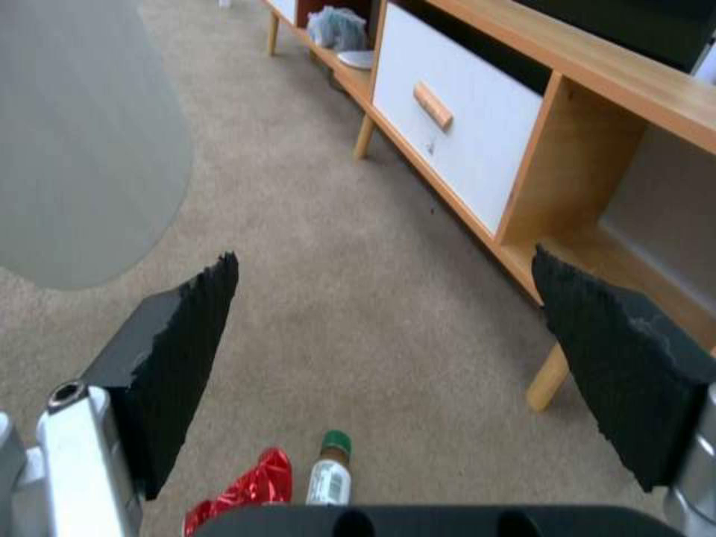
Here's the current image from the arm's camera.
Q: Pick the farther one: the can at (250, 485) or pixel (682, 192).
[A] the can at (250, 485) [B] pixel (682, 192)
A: B
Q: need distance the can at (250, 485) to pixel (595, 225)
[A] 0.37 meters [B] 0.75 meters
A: B
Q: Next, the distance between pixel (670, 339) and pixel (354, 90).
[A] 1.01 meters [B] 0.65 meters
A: A
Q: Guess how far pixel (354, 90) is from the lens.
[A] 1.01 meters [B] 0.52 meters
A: A
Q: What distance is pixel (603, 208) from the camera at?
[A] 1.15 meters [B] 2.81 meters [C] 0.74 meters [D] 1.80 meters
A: C
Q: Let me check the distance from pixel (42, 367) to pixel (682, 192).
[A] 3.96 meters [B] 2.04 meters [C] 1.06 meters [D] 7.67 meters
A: C
